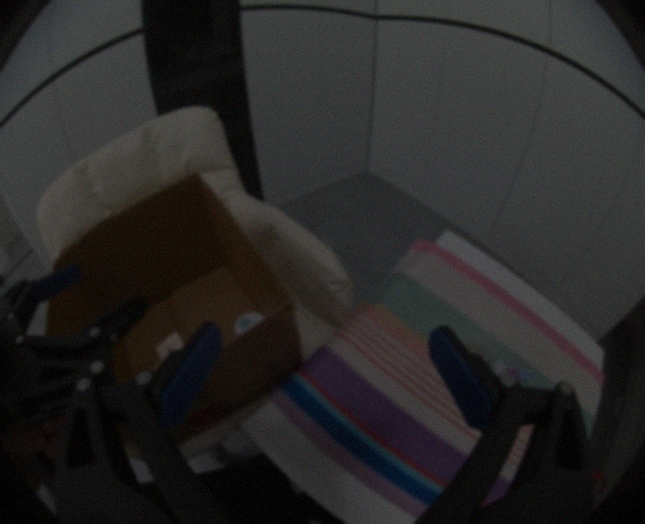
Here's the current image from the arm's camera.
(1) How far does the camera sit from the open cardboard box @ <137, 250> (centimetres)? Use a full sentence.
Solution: Looking through the camera, the open cardboard box @ <137, 250> is about 32.6 centimetres away.
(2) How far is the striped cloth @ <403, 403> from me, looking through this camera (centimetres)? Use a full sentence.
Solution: In this image, the depth of the striped cloth @ <403, 403> is roughly 27.6 centimetres.
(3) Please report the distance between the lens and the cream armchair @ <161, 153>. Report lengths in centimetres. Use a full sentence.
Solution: The depth of the cream armchair @ <161, 153> is 43.3 centimetres.
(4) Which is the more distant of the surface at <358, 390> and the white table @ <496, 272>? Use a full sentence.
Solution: Seen from the camera, of the surface at <358, 390> and the white table @ <496, 272> the further one is the white table @ <496, 272>.
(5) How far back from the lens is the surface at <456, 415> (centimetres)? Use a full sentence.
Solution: The estimated depth of the surface at <456, 415> from the camera is 25.4 centimetres.
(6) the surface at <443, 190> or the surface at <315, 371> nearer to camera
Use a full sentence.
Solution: Of the surface at <443, 190> and the surface at <315, 371>, the camera is closer to the surface at <315, 371>.
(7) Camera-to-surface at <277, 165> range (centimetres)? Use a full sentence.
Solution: Judging by eye, the surface at <277, 165> is 116.0 centimetres from the camera.
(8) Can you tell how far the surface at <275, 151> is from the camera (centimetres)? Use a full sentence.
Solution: From where the picture was taken, the surface at <275, 151> is about 110.0 centimetres away.
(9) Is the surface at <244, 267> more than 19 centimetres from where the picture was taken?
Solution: yep
